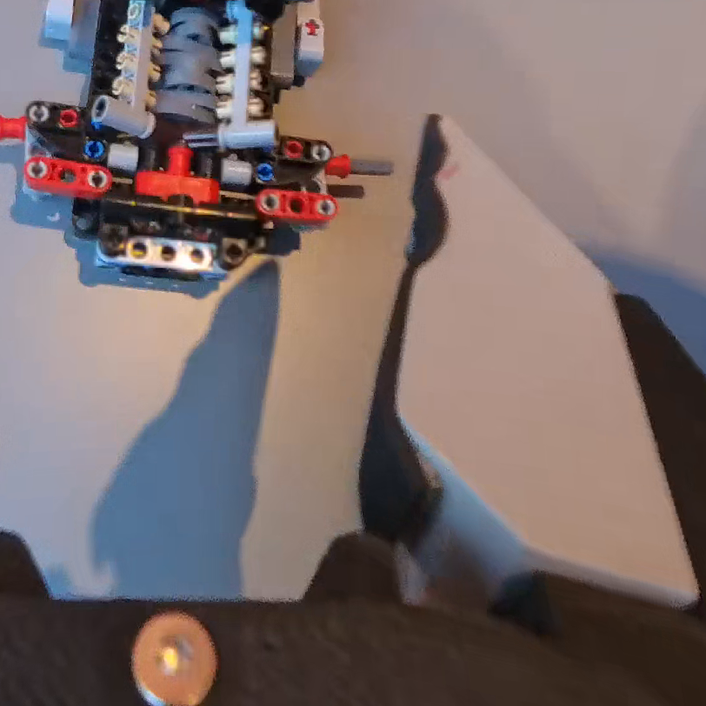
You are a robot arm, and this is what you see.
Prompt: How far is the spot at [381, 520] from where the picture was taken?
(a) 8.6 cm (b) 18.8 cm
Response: (a) 8.6 cm

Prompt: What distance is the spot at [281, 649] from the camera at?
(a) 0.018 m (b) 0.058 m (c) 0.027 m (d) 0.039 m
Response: (b) 0.058 m

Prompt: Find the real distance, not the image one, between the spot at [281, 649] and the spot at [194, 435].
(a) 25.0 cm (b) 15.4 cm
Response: (b) 15.4 cm

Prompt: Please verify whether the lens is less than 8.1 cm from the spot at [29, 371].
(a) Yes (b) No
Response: (b) No

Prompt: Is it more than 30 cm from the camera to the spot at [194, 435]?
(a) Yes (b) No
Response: (b) No

